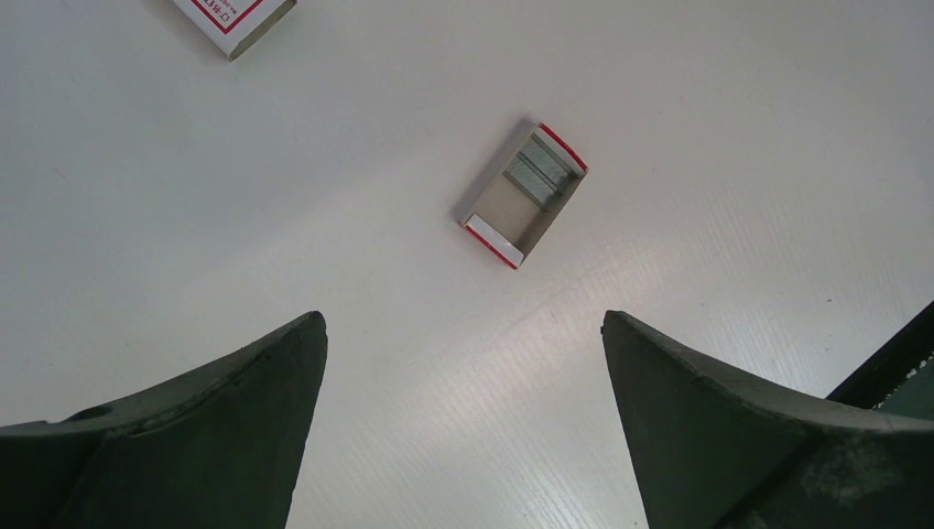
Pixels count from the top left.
The box at pixel (513, 212) lies ahead of the gripper tips, along the gripper axis, by 10.3 centimetres.
In the photo, the box at pixel (513, 212) is found to the right of the gripper.
